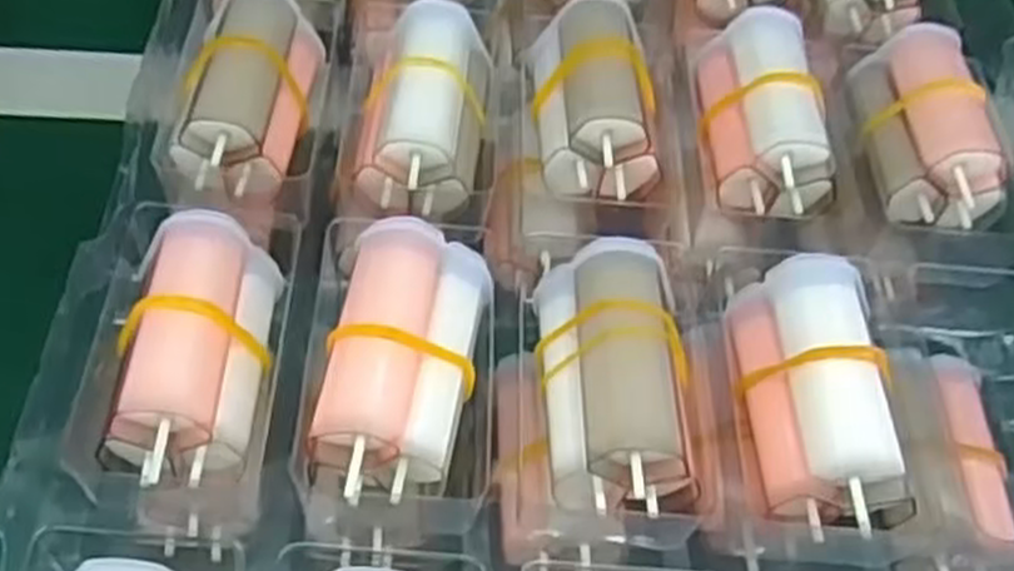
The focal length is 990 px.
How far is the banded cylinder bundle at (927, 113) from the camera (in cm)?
30.5
